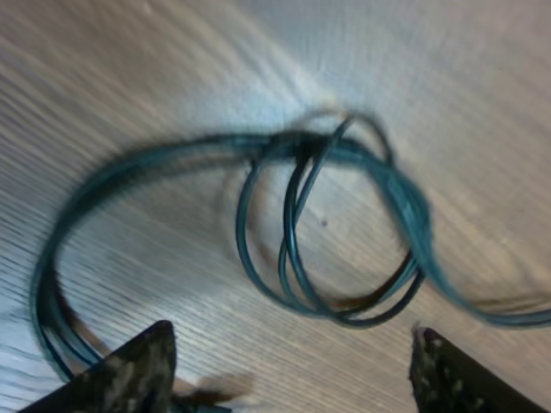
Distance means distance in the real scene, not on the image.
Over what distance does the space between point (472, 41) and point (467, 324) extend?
0.172 m

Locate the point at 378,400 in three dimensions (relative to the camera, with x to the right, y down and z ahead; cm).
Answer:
(6.7, 12.5, 24.1)

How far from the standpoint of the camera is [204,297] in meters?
0.197

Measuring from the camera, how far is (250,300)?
203 mm

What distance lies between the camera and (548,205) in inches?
9.12

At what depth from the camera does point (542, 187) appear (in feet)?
0.745

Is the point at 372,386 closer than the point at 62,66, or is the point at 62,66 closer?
the point at 62,66

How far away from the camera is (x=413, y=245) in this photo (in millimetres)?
214

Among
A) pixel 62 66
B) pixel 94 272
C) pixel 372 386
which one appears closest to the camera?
pixel 62 66

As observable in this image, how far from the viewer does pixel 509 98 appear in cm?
20.6

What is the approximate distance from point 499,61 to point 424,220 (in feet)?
0.312

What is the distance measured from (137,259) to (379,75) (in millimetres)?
147

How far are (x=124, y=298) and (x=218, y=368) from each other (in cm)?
6.4

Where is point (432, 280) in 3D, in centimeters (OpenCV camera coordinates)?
(9.5, 4.5, 22.5)

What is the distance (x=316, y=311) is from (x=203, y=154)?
0.346 feet

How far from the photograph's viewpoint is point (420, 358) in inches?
3.40

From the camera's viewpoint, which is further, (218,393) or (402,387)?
(402,387)

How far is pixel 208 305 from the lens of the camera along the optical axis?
198mm

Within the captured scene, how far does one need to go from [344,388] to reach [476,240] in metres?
0.122

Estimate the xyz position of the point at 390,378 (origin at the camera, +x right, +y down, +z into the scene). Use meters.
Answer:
(0.073, 0.110, 0.239)

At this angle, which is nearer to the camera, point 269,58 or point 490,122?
point 269,58

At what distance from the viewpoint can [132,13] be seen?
159 mm

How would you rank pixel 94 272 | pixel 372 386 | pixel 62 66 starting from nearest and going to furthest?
pixel 62 66 → pixel 94 272 → pixel 372 386
